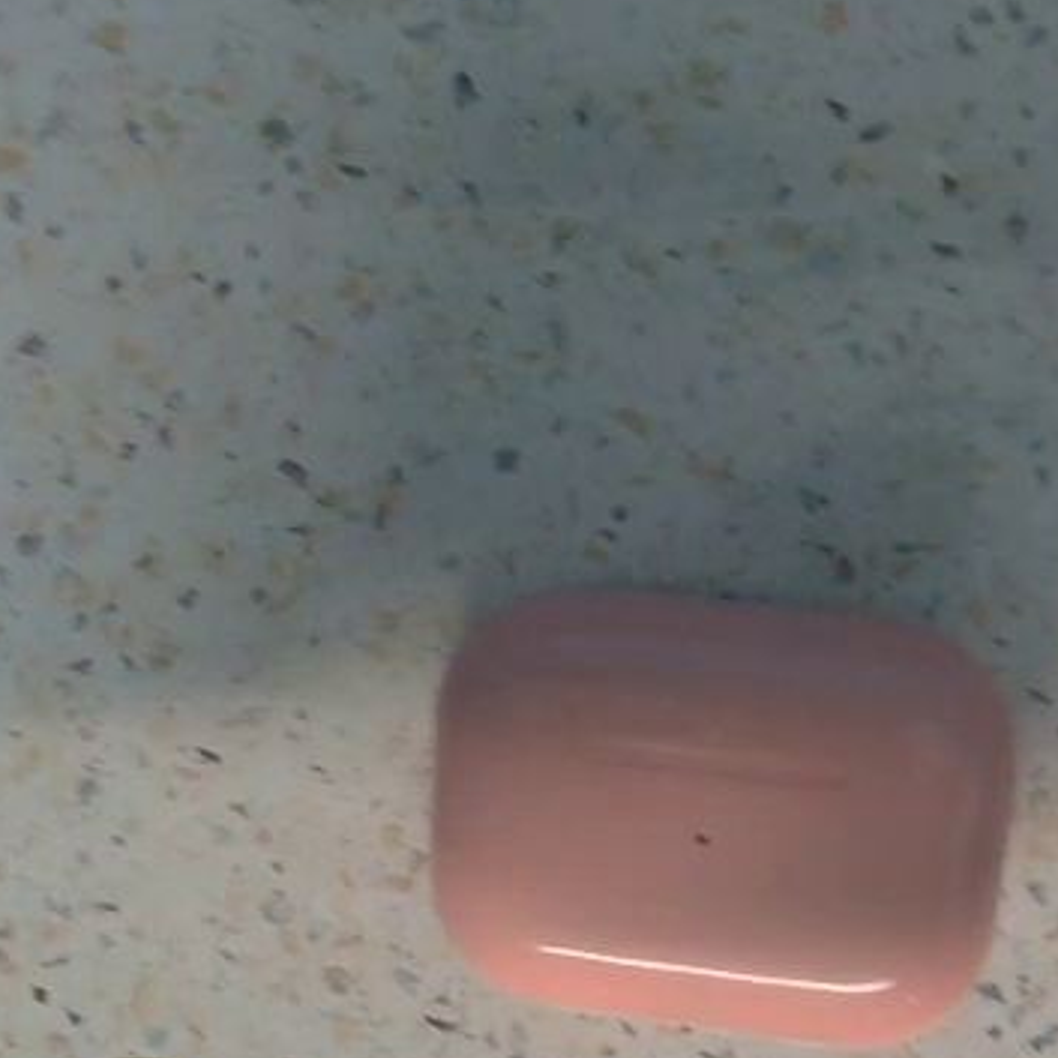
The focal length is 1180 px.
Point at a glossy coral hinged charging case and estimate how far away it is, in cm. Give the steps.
Location: (726, 813)
Edge pixels: (436, 786), (1003, 846)
Apparent size = sqrt((1003 - 436)^2 + (846 - 786)^2) = 570 px
Real size: about 5.7 cm
Distance from the camera = focal length * real size / apparent size = 1180 * 5.7 / 570 = 11.8 cm
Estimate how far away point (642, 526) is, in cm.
13.2
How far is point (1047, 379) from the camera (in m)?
0.124
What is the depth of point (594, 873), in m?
0.116
